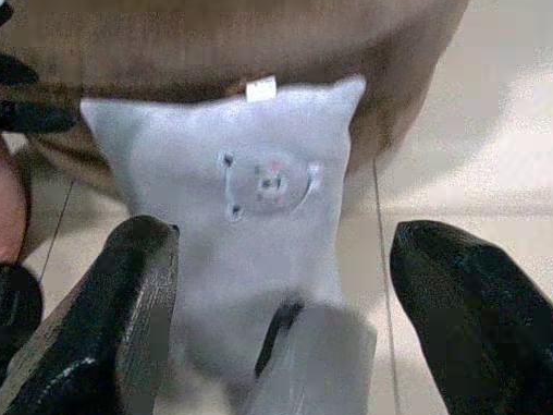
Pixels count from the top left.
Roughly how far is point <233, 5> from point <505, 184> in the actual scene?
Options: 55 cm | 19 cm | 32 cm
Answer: 55 cm
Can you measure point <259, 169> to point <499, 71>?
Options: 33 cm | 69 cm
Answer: 69 cm
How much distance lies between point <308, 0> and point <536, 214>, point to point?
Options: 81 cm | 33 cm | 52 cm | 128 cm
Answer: 52 cm
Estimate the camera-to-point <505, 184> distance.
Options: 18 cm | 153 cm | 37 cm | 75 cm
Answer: 75 cm
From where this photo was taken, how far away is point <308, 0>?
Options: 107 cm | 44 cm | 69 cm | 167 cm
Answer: 44 cm
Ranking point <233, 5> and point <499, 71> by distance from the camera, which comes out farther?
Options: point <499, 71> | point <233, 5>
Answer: point <499, 71>
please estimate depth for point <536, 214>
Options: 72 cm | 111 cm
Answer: 72 cm
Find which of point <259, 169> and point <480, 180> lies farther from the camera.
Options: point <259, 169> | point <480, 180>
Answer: point <480, 180>
